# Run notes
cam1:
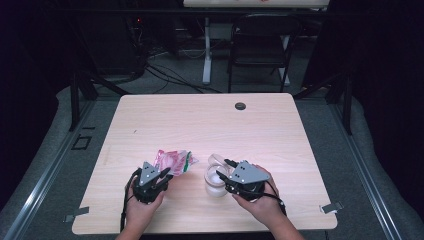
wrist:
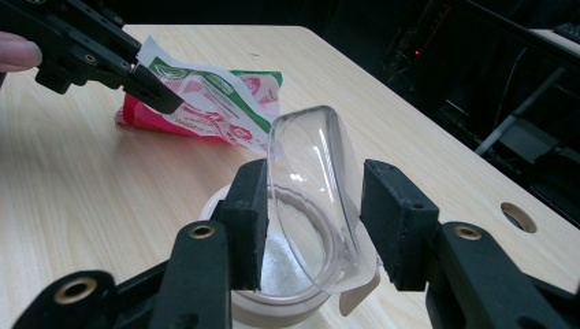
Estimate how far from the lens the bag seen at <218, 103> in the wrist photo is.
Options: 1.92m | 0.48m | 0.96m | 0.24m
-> 0.24m
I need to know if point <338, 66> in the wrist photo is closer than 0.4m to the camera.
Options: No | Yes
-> No
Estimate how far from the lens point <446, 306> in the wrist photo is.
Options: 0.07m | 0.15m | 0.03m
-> 0.07m
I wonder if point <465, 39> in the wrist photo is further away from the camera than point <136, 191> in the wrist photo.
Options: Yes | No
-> Yes
